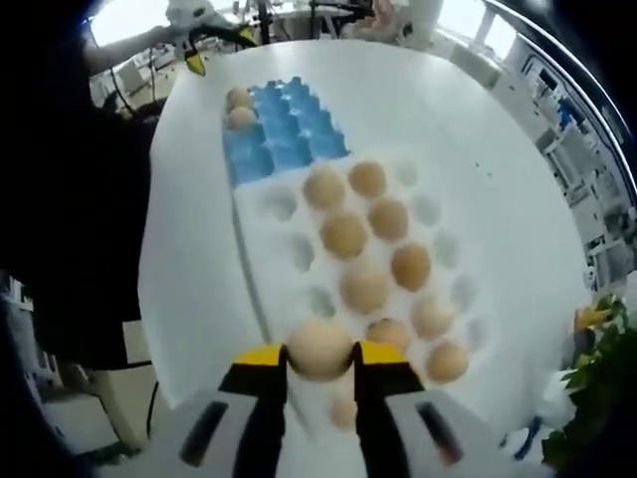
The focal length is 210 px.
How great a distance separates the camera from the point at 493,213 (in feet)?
0.850

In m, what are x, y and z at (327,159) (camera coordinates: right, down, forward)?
(0.008, -0.098, 0.227)

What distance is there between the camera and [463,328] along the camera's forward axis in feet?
0.572

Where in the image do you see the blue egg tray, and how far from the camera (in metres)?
[284, 139], 0.242 metres

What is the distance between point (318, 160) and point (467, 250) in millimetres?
206

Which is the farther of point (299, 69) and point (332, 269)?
point (299, 69)

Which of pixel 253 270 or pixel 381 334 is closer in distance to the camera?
pixel 381 334

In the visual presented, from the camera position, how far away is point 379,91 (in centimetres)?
34.6

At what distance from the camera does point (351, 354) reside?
0.101 meters

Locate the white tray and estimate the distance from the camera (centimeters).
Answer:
[249,261], 18.7 centimeters

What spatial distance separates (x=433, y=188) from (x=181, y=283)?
0.327 meters

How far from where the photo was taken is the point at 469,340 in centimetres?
17.6

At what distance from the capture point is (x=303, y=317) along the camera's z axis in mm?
172

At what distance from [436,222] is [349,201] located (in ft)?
0.343

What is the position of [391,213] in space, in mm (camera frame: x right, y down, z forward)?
(68, -30, 191)

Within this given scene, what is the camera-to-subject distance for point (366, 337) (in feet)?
0.541

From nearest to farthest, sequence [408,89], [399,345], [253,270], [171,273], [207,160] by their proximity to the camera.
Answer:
1. [399,345]
2. [253,270]
3. [171,273]
4. [207,160]
5. [408,89]

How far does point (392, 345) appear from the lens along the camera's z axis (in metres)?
0.153
